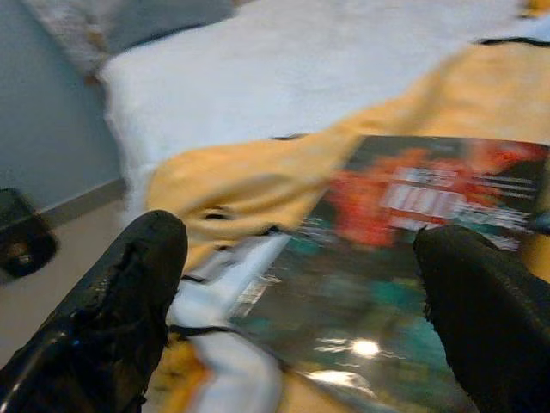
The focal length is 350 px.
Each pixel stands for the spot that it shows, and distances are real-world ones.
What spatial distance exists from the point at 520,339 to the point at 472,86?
0.982ft

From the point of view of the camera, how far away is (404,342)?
17.2cm

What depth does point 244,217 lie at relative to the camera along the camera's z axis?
30.0 cm

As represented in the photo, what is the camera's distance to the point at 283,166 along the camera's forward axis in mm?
311

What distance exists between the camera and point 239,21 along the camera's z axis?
97.7 centimetres

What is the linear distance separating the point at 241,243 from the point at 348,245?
3.58 inches

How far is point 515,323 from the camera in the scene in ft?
0.206

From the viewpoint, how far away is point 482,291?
7.2 cm

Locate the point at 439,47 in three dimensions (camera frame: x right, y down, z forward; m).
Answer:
(0.254, -0.235, 0.524)

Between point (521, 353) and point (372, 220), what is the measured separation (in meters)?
0.177

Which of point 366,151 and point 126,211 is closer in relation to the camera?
point 366,151

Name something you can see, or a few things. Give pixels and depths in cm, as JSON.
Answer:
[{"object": "cover", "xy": [404, 249], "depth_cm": 21.1}]

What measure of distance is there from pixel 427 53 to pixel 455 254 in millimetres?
530

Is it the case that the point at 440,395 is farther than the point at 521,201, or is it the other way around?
the point at 521,201

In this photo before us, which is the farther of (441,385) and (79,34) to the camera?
(79,34)

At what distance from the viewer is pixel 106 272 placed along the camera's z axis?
6.7cm

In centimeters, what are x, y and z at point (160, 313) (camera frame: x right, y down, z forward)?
(-2.5, 2.5, 7.9)

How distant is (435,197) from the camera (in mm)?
231
